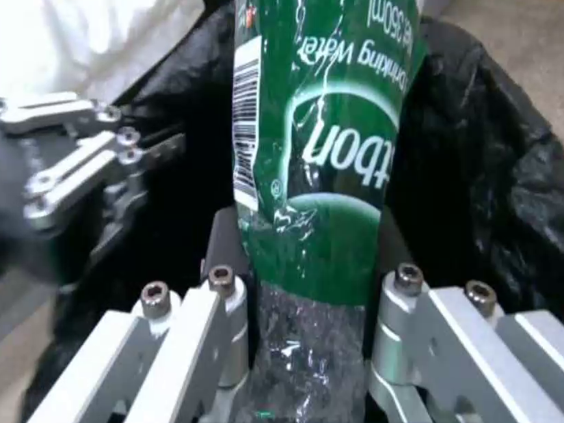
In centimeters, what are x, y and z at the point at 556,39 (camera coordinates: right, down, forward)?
(58.7, -27.6, 73.8)

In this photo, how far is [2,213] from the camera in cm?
13.8

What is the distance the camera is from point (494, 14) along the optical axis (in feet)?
2.778

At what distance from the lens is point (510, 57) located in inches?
29.66

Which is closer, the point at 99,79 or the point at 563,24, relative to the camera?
the point at 99,79

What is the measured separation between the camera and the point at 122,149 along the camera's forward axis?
174 mm

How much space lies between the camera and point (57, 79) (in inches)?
19.45

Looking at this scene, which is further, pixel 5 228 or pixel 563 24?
pixel 563 24

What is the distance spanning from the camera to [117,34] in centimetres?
51.1

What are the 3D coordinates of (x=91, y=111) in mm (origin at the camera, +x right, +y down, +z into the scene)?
(-111, -44, 186)

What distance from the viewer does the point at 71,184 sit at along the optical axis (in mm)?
149

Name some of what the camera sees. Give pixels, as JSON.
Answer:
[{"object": "green-labelled water bottle", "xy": [318, 134]}]

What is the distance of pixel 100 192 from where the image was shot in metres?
0.167

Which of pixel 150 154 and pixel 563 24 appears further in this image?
pixel 563 24

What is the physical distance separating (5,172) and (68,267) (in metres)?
0.042

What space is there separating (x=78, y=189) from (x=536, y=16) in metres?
0.995

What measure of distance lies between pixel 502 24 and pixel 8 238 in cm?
99.9

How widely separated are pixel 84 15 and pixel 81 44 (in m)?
0.034
